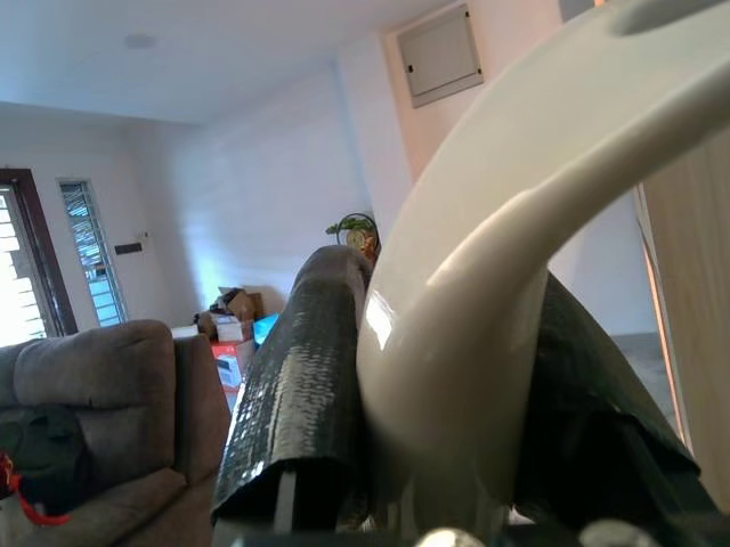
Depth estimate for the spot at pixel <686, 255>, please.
75.6 cm

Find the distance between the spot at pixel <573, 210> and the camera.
6.5 cm

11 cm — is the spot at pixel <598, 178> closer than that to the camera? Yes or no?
Yes

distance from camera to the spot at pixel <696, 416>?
77.4 cm

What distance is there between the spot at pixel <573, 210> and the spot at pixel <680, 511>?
4.6 cm

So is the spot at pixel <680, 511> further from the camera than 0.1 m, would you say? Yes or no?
No

